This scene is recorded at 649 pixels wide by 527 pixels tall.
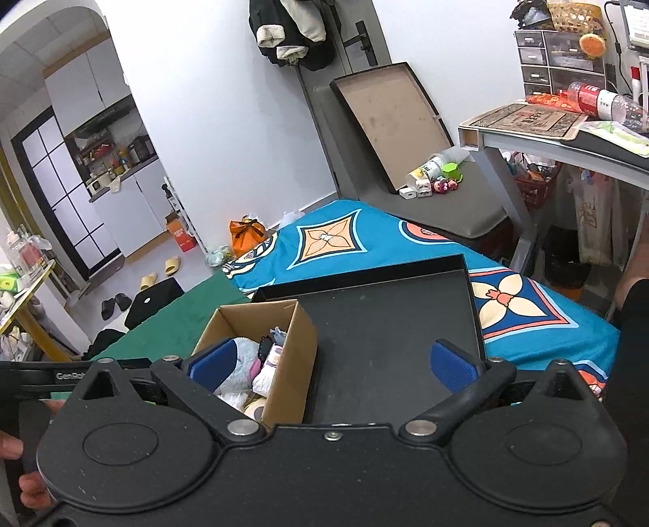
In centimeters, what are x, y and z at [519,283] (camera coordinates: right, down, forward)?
(30.4, 2.5, 42.6)

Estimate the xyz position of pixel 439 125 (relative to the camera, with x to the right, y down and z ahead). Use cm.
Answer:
(38.4, -51.4, 96.0)

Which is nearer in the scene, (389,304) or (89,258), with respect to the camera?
(389,304)

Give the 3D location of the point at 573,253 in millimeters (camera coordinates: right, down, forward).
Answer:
(661, -39, 636)

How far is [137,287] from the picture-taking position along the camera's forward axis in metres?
1.972

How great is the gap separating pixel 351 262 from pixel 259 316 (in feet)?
0.793

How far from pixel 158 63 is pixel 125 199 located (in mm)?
1518

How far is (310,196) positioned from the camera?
1.868 meters

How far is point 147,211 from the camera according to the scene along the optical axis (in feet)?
7.670

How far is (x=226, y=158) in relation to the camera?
1523mm

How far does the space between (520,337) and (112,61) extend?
3.198 m

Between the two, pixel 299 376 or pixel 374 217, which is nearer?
pixel 299 376

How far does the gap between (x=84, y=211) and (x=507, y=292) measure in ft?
11.422

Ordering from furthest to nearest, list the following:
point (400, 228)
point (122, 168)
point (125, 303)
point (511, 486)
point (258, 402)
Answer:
1. point (122, 168)
2. point (125, 303)
3. point (400, 228)
4. point (258, 402)
5. point (511, 486)

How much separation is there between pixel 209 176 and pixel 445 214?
1310 millimetres

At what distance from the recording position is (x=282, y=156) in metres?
1.674

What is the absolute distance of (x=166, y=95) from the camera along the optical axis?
1.194 metres

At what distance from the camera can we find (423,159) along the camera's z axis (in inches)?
36.31

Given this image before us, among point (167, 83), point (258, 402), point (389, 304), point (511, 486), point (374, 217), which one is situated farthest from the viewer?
point (167, 83)

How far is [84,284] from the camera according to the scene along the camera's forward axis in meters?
2.464

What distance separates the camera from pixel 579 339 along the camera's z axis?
1.002ft

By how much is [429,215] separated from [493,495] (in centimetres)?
74.8

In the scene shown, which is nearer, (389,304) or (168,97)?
(389,304)
